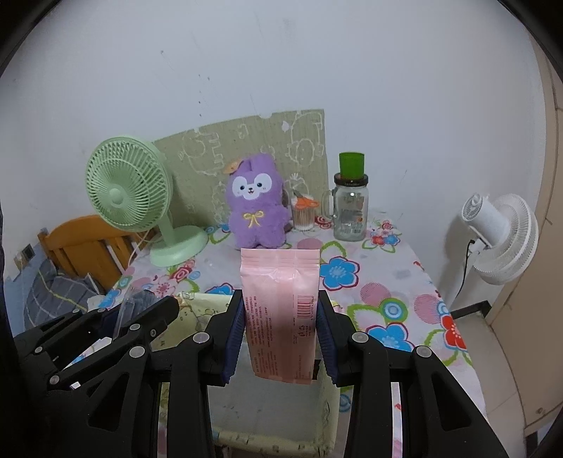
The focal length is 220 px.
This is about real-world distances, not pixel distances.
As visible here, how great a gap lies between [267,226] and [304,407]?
34.4 cm

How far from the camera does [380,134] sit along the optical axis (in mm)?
451

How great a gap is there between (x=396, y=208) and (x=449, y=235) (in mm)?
267

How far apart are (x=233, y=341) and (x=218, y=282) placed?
337mm

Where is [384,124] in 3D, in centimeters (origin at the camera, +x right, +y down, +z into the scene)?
(25.8, -28.7, 43.5)

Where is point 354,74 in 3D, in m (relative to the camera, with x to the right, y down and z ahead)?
(0.175, -0.390, 0.372)

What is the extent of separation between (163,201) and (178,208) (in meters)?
0.225

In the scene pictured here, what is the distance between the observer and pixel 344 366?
6.4 cm

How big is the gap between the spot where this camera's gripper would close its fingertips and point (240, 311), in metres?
0.037

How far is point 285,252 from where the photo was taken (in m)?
0.099

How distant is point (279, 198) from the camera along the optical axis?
0.465 meters

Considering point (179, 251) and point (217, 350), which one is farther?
point (179, 251)

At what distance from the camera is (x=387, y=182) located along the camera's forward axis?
1.695 ft

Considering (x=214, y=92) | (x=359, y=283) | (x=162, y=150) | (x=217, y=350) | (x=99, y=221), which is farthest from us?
(x=99, y=221)

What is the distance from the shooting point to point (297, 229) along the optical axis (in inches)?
20.57

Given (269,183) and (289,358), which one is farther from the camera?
(269,183)

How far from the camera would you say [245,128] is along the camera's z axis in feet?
1.526

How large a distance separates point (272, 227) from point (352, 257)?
17.5 cm

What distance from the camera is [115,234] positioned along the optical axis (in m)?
0.603

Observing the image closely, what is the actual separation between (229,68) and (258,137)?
0.196 meters

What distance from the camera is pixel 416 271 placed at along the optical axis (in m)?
0.344

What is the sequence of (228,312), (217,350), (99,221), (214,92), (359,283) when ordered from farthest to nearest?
(99,221), (214,92), (359,283), (228,312), (217,350)

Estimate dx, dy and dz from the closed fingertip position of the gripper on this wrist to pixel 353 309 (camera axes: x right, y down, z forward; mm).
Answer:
(111, 67, 175)

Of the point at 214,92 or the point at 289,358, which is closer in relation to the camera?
the point at 289,358

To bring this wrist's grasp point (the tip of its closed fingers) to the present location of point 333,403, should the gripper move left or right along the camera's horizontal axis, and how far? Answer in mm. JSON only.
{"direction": "right", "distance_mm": 38}

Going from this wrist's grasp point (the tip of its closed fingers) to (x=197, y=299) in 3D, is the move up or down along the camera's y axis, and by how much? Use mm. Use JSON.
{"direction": "down", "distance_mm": 33}

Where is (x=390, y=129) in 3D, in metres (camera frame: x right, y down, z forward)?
(0.276, -0.280, 0.438)
